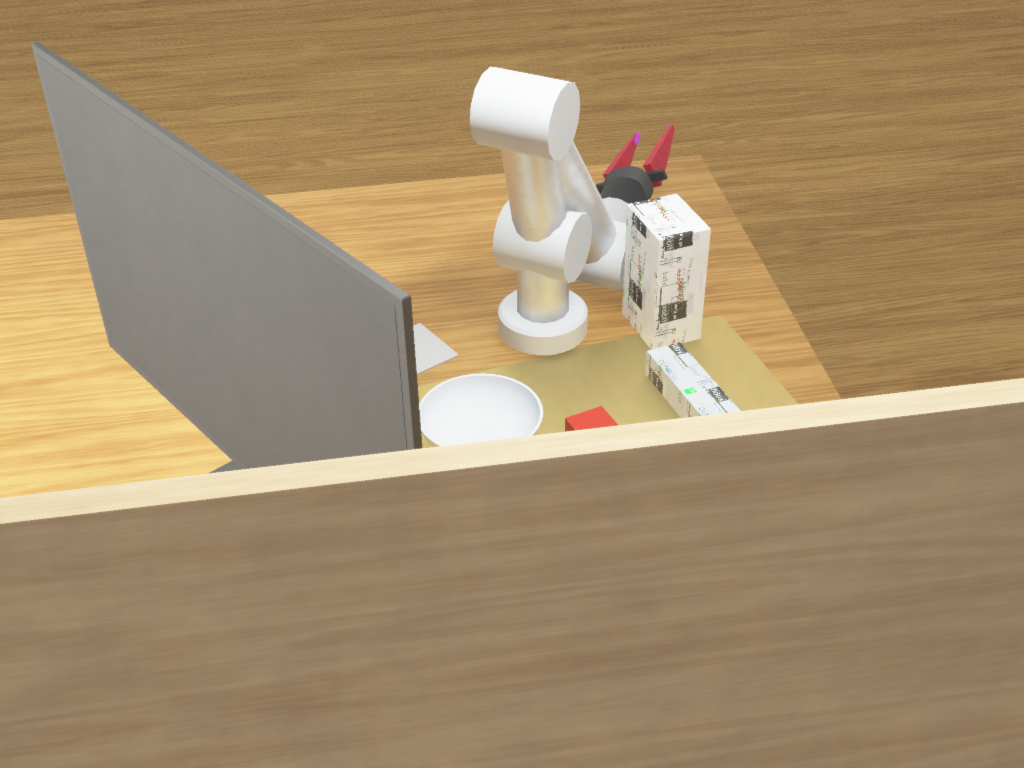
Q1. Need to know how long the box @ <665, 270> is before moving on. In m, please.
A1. 0.18

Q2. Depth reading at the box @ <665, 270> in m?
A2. 1.50

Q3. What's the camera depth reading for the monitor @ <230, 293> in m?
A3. 1.11

